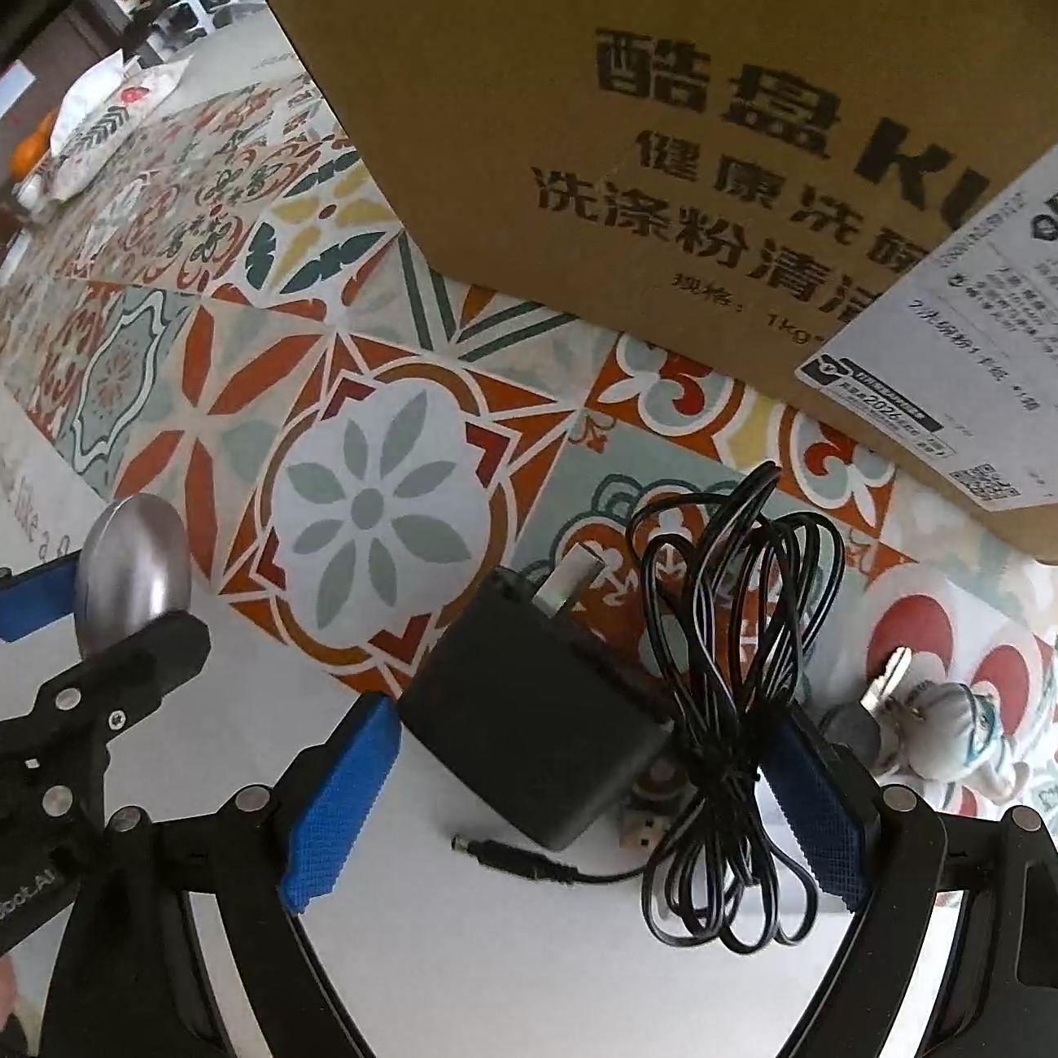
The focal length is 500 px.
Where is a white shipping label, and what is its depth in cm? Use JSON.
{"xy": [967, 361], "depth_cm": 6.6}
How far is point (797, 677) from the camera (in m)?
0.101
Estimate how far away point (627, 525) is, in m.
0.127
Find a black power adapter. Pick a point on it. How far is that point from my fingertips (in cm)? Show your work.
Where the fingertips would meet: pixel (579, 698), depth ≈ 12.9 cm
Black power adapter: pixel (519, 699), depth ≈ 10.0 cm
Ahead = object depth - fingertip depth = 10.0 - 12.9 = -2.9 cm
Right of the fingertips ≈ -1.3 cm
Down from the fingertips ≈ -0.8 cm
Straight-line distance = sqrt(ahead^2 + right^2 + down^2) = sqrt((-2.9)^2 + (-1.3)^2 + (-0.8)^2) = 3.3 cm
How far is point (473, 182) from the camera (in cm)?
8.5
